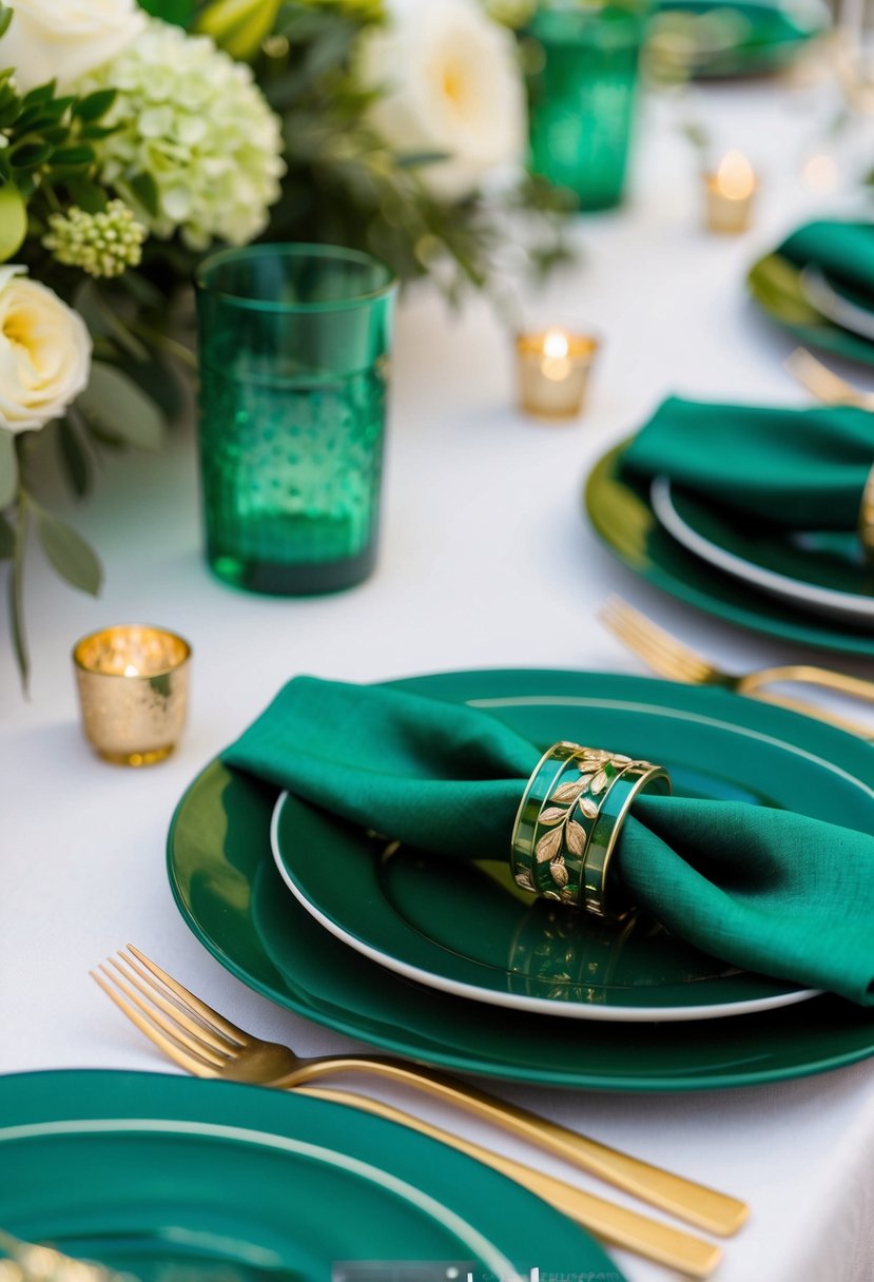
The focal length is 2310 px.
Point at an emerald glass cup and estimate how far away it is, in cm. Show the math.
Pixel: (293, 414)
Opposite edges: (291, 594), (296, 245)
Span in pixels = √((296 - 291)² + (594 - 245)²) = 349 px
Physical span ≈ 12.8 cm
Distance from the camera = focal length × physical span / span in pixels = 2310 × 12.8 / 349 = 84.7 cm
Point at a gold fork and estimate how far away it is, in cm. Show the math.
Pixel: (286, 1068)
Opposite edges: (96, 981), (742, 1211)
Span in pixels = √((742 - 96)² + (1211 - 981)²) = 686 px
Physical span ≈ 18.0 cm
Distance from the camera = focal length × physical span / span in pixels = 2310 × 18.0 / 686 = 60.6 cm
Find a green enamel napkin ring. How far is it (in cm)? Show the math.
Pixel: (577, 823)
Opposite edges: (550, 897), (604, 750)
Span in pixels = √((604 - 550)² + (897 - 750)²) = 157 px
Physical span ≈ 4.4 cm
Distance from the camera = focal length × physical span / span in pixels = 2310 × 4.4 / 157 = 64.7 cm
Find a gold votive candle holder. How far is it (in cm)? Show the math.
Pixel: (132, 692)
Opposite edges: (130, 623), (136, 764)
Span in pixels = √((136 - 130)² + (764 - 623)²) = 141 px
Physical span ≈ 4.5 cm
Distance from the camera = focal length × physical span / span in pixels = 2310 × 4.5 / 141 = 73.7 cm
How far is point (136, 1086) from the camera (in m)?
0.581
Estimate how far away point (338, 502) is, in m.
0.860
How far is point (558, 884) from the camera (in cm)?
64.0
